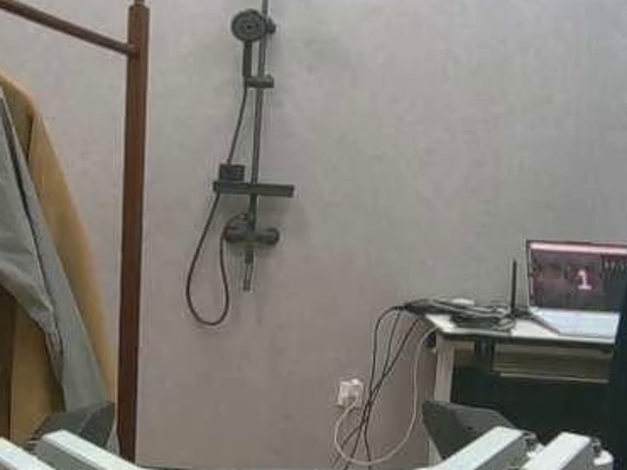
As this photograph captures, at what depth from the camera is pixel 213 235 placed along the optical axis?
237.0 centimetres

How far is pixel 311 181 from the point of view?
7.818ft

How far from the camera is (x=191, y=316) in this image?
238.4cm

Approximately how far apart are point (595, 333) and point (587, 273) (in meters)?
0.326

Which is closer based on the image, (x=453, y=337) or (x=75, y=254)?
(x=75, y=254)

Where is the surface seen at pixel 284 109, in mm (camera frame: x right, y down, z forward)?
(-106, -442, 2364)

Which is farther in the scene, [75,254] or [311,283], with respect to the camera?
[311,283]

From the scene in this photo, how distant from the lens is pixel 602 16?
2407mm

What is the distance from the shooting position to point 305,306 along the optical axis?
2.407 metres

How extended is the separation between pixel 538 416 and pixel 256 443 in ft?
3.235

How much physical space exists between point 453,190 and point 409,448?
93.7cm

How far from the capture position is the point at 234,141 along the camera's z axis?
7.730 ft

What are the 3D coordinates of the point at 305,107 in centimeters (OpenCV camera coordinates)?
(-3.5, -44.7, 236.7)

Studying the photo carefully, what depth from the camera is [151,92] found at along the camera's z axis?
7.439ft

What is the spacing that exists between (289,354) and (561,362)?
2.981ft

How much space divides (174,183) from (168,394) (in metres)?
0.775

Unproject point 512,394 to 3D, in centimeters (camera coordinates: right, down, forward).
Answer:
(57.1, 46.3, 198.9)

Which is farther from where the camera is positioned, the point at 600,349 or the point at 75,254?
the point at 600,349

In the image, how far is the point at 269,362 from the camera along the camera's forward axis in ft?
7.909

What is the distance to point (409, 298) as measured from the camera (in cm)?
242.7

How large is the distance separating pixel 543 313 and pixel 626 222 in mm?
571
